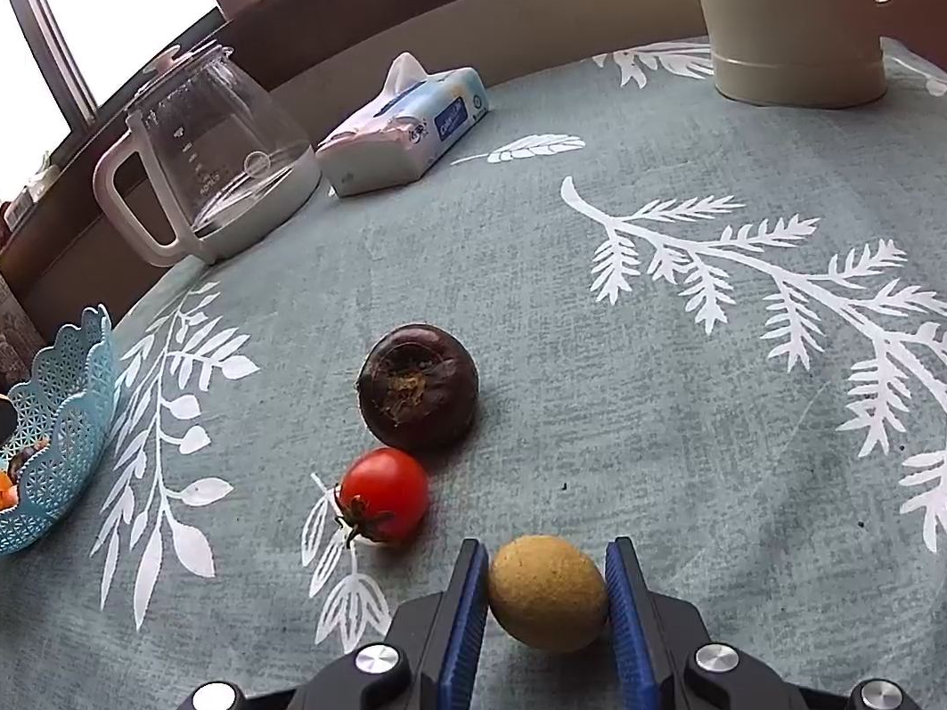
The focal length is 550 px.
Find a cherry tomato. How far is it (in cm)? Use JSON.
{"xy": [380, 496], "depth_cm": 15.0}
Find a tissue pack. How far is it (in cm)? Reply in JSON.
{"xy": [390, 142], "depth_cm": 34.1}
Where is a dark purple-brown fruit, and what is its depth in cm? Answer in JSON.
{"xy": [420, 376], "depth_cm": 17.4}
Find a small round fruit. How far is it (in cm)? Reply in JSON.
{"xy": [549, 592], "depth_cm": 10.9}
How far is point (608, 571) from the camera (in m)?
0.12
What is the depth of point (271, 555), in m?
0.17
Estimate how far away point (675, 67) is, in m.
0.37
